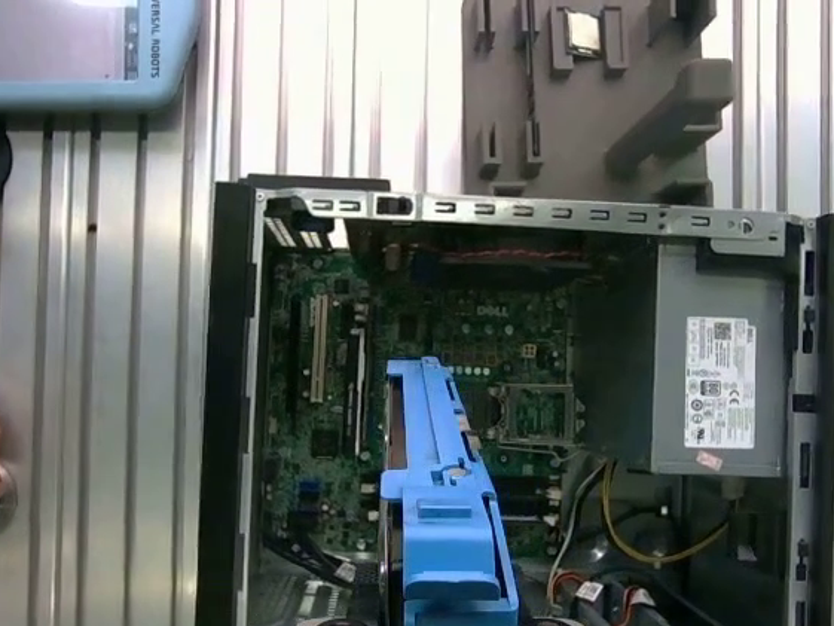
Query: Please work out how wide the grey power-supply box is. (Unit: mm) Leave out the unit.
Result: 154
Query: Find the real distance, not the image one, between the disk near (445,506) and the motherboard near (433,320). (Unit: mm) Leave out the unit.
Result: 372
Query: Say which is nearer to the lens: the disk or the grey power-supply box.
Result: disk
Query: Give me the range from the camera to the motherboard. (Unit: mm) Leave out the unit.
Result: 487
